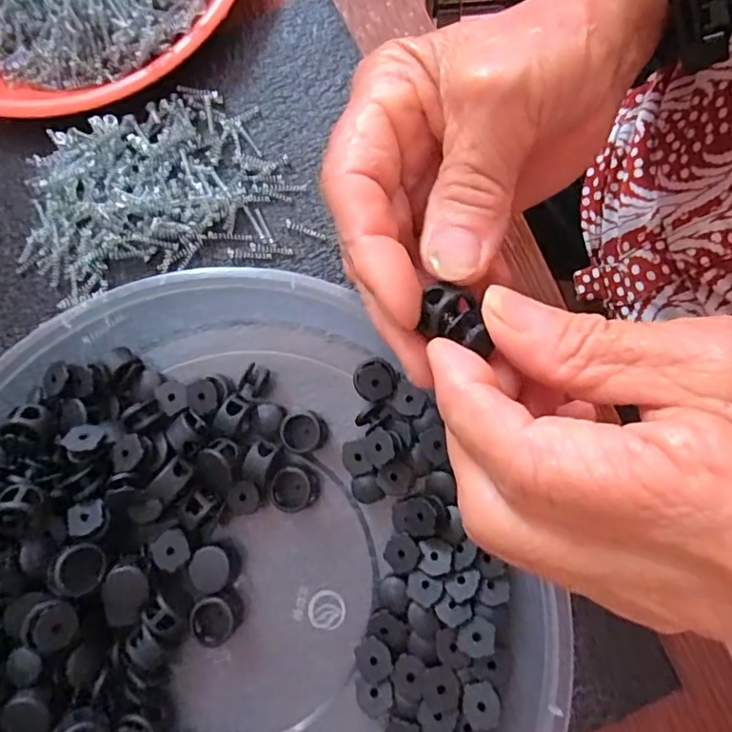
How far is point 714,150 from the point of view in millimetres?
245

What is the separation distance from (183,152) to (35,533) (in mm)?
167

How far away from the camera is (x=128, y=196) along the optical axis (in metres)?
0.25

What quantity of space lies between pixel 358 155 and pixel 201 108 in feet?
0.47

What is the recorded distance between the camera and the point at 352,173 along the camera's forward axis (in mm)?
151

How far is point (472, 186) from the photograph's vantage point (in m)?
0.15

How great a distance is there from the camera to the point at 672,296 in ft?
0.92

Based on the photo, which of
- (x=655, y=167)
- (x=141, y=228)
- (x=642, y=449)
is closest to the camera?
(x=642, y=449)

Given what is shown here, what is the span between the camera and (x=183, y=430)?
0.23m

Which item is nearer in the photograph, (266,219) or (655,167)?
(266,219)

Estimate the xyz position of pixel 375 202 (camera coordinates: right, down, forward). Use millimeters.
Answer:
(3, -47, 151)

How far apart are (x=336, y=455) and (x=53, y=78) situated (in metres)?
0.23

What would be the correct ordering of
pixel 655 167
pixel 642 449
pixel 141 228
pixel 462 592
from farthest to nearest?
1. pixel 655 167
2. pixel 141 228
3. pixel 462 592
4. pixel 642 449

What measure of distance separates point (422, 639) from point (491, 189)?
0.16 meters

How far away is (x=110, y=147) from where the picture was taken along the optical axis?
0.25m

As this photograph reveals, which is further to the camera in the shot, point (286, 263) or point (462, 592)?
point (286, 263)

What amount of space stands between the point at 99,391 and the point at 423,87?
171mm

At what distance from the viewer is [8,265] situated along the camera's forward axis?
0.26m

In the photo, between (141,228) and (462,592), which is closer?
(462,592)

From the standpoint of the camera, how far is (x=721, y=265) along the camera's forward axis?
0.25m

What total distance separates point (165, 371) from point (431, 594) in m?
0.14

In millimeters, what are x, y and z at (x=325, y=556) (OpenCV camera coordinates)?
(-16, 74, 231)

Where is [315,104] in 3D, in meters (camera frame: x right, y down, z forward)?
(-0.024, -0.126, 0.251)
